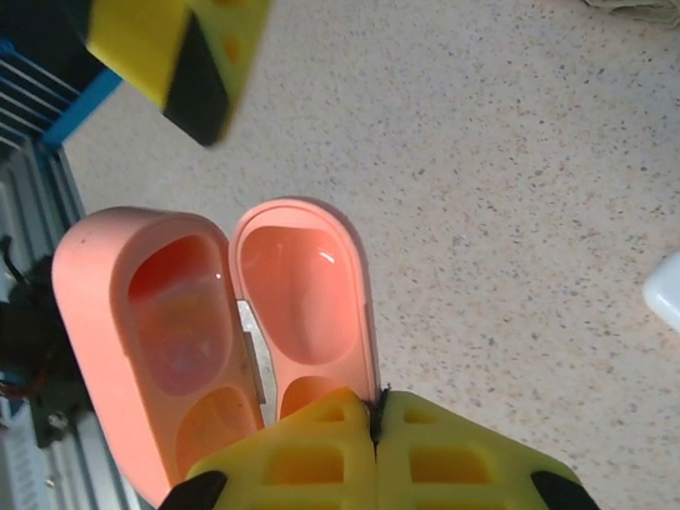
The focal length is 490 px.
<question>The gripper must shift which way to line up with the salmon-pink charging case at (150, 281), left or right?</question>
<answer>left</answer>
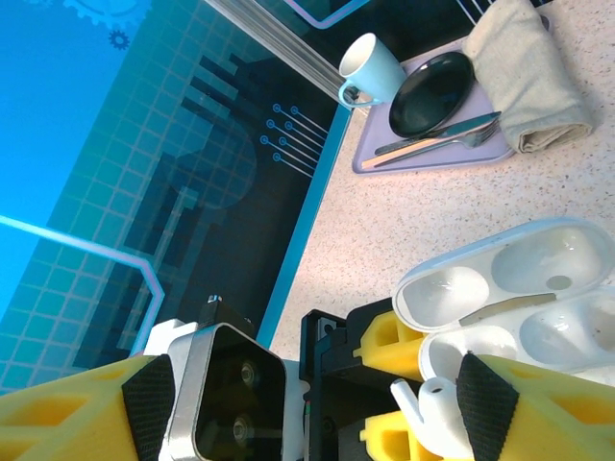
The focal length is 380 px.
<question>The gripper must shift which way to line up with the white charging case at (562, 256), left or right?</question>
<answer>right</answer>
